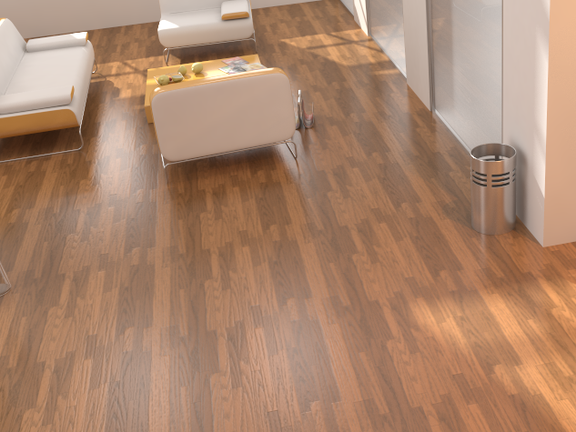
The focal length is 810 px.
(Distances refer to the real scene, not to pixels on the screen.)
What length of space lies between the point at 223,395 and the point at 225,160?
98.9 inches

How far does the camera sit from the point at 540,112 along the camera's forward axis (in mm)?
3954

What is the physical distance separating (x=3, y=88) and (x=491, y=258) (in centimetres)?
421

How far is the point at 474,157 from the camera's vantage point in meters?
4.26

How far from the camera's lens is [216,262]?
4.51 meters

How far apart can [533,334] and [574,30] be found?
1434 millimetres

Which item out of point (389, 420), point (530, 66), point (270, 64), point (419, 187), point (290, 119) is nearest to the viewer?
point (389, 420)

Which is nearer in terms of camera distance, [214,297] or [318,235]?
[214,297]

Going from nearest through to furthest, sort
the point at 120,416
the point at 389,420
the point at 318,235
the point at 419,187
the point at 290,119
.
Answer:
the point at 389,420
the point at 120,416
the point at 318,235
the point at 419,187
the point at 290,119

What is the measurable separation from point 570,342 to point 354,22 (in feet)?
19.0

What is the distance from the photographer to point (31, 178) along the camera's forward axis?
5848 mm

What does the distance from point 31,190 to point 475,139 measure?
3.02m

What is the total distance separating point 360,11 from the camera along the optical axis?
8269mm

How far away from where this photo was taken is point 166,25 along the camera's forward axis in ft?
25.9

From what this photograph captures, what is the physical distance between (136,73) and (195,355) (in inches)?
182

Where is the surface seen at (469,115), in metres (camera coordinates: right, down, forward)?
(1.19, -0.66, 5.21)

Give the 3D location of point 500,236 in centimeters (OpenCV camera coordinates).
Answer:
(117, 11, 438)

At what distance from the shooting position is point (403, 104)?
632 cm

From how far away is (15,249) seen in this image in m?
4.93

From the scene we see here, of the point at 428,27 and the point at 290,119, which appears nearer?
the point at 290,119

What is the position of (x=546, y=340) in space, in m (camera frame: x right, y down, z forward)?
(1.15, 0.56, 3.55)

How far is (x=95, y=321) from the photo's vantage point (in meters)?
4.15

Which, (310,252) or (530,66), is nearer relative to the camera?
(530,66)
